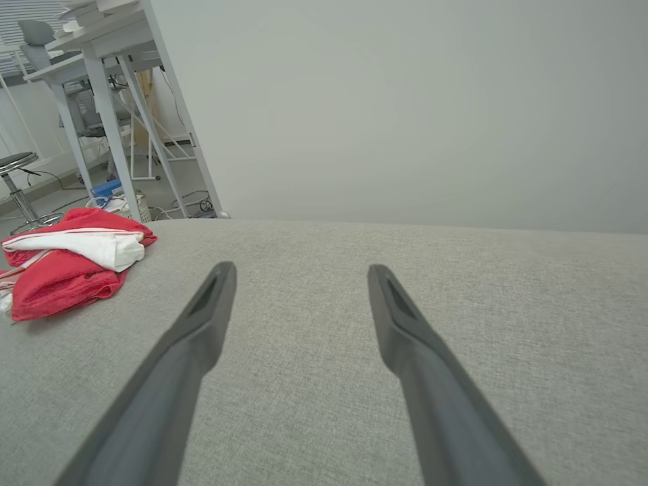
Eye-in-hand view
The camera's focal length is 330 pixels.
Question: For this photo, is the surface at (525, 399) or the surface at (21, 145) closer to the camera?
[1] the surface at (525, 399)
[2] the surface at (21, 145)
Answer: [1] the surface at (525, 399)

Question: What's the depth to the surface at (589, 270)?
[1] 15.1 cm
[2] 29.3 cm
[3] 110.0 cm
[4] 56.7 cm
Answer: [2] 29.3 cm

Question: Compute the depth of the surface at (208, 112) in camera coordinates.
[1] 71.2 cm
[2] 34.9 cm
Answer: [1] 71.2 cm

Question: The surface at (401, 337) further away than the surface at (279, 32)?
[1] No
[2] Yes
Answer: [1] No

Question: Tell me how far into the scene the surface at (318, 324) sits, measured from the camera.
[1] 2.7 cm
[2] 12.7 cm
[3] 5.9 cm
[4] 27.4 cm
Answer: [4] 27.4 cm

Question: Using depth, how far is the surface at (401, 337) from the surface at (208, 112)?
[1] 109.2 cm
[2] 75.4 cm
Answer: [2] 75.4 cm

